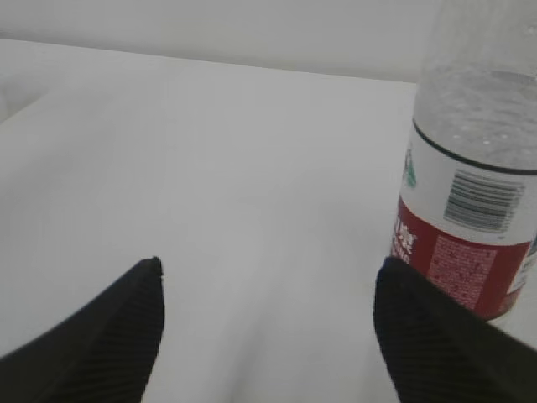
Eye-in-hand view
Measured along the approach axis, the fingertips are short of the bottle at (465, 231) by 0.037 m.
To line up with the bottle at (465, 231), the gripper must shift right.
